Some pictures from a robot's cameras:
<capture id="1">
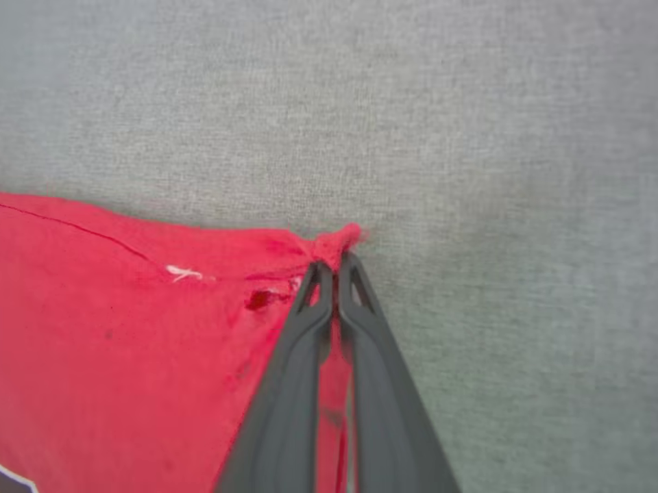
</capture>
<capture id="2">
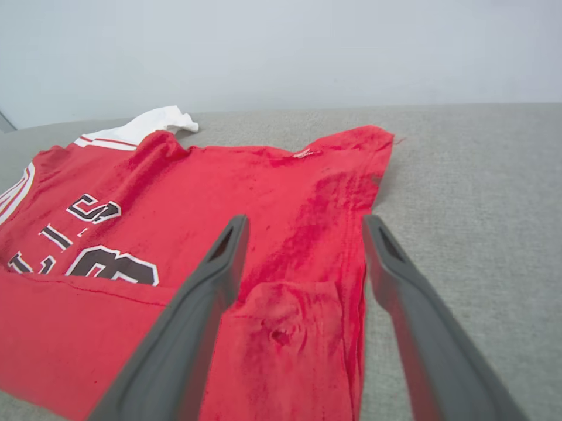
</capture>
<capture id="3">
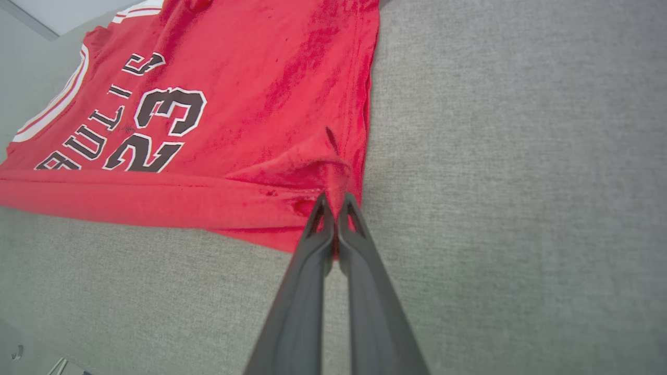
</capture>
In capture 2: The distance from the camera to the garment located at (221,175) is 27.3 centimeters.
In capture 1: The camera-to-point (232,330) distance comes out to 14.2 centimeters.
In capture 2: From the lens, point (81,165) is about 32.8 centimeters away.
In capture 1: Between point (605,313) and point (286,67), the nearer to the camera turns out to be point (605,313).
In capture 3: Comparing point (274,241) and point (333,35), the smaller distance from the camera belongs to point (274,241).
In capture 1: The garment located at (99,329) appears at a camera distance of 15.9 centimeters.
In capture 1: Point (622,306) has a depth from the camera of 11.3 centimeters.
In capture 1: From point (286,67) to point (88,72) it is 12.9 centimeters.
